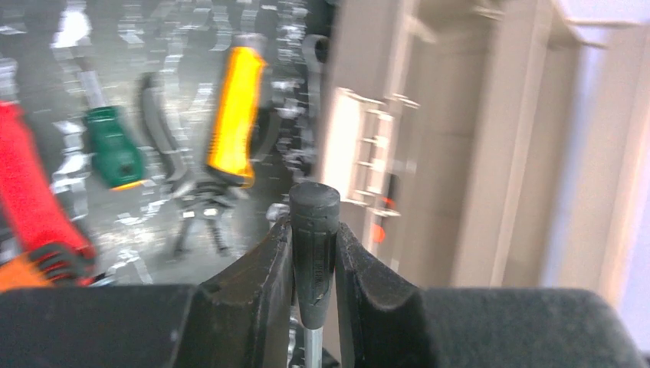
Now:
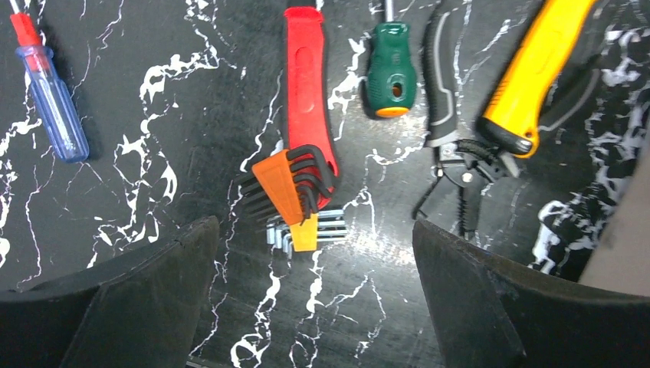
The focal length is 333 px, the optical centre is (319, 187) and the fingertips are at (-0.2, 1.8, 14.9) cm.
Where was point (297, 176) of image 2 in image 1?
[49, 273]
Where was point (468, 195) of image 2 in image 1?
[218, 224]
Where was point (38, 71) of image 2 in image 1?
out of view
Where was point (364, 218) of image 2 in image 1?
[135, 273]
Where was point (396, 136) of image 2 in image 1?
[139, 197]
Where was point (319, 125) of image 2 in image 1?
[53, 217]
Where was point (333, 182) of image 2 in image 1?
[90, 261]
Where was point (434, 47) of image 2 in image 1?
[149, 118]
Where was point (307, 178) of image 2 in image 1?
[60, 272]
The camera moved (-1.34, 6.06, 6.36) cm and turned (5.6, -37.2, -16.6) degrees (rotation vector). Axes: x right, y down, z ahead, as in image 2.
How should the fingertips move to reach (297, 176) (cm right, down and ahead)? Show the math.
Same point in image 1: (49, 273)
Lens distortion: small
Corrected for the turn = (49, 273) rotated by (-5.6, 37.2, 16.6) degrees = (291, 248)
Shift in y = 248 - 176 = 72 px
Pixels from centre = 248 - 187 = 61 px
Depth = (focal length × move down - pixels from centre × move ahead) / shift = (333 × 6.06 - 61 × 6.36) / 72 = (2017.98 - 387.96) / 72 = 1630.02 / 72 = 22.6 cm
Right of the camera = (x - centre x) × depth / focal length = (297 - 319) × 22.6 / 333 = -1.5 cm
Down from the camera = (y - centre y) × depth / focal length = (176 - 187) × 22.6 / 333 = -0.7 cm
Offset = (right, down, depth) - fingertips = (-1.5, -0.7, 22.6) - (-0.2, 1.8, 14.9) = (-1.3, -2.5, 7.7) cm
Between the fingers? no
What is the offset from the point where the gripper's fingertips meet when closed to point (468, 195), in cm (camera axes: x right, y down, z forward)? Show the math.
Same point in image 1: (218, 224)
Lens distortion: small
Corrected for the turn = (218, 224) rotated by (-5.6, 37.2, 16.6) degrees = (427, 260)
Shift in y = 260 - 195 = 65 px
Pixels from centre = 260 - 187 = 73 px
Depth = (focal length × move down - pixels from centre × move ahead) / shift = (333 × 6.06 - 73 × 6.36) / 65 = (2017.98 - 464.28) / 65 = 1553.7 / 65 = 23.9 cm
Right of the camera ≈ 10.9 cm
Down from the camera ≈ 0.6 cm
Offset = (right, down, depth) - fingertips = (10.9, 0.6, 23.9) - (-0.2, 1.8, 14.9) = (11.1, -1.2, 9.0) cm
Between the fingers? no
